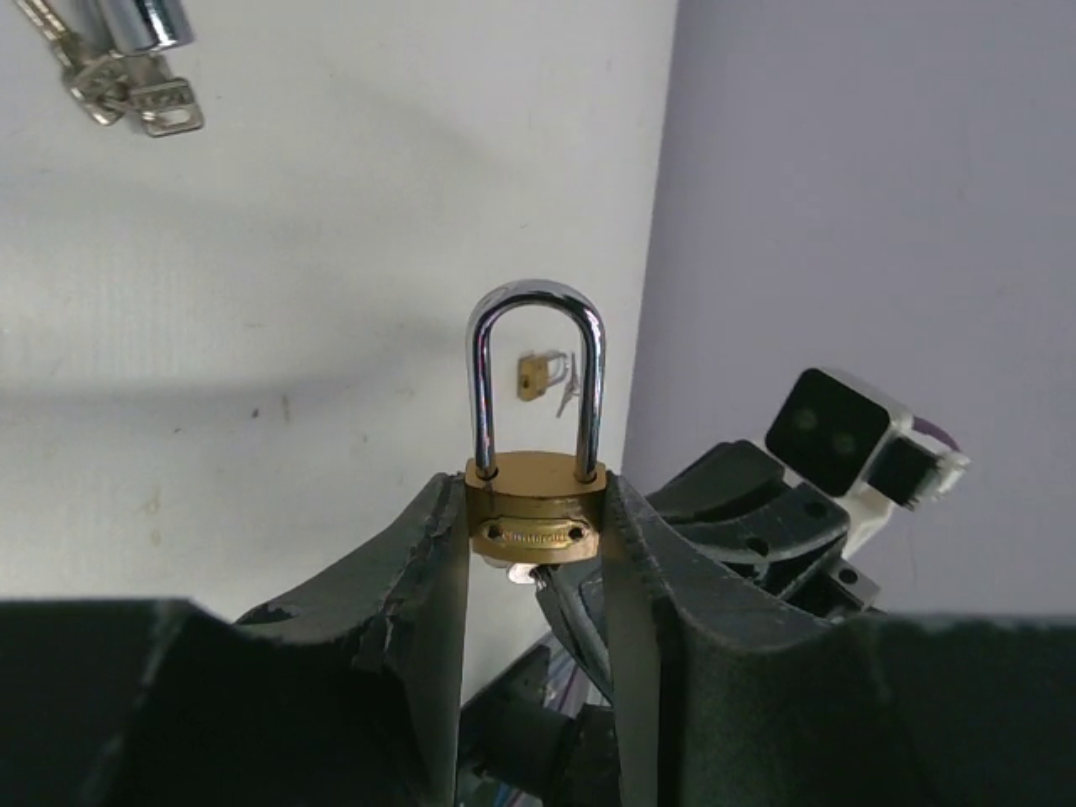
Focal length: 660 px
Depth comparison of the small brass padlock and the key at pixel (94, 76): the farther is the key.
